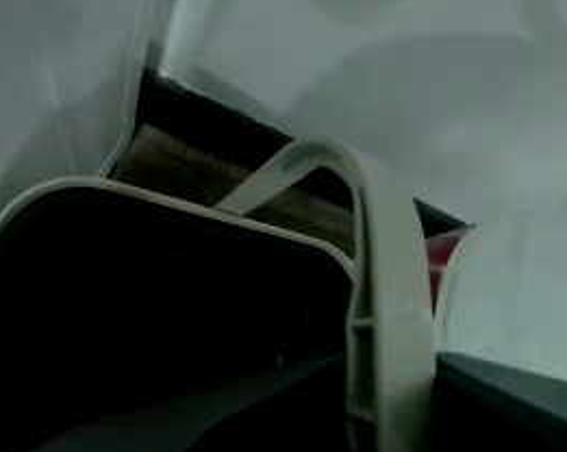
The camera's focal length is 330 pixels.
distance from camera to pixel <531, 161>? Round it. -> 12 inches
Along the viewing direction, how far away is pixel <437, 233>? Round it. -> 20 inches
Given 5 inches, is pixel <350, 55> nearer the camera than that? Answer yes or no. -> No
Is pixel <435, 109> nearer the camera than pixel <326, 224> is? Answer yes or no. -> Yes
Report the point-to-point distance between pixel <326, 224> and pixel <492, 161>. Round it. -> 10 inches
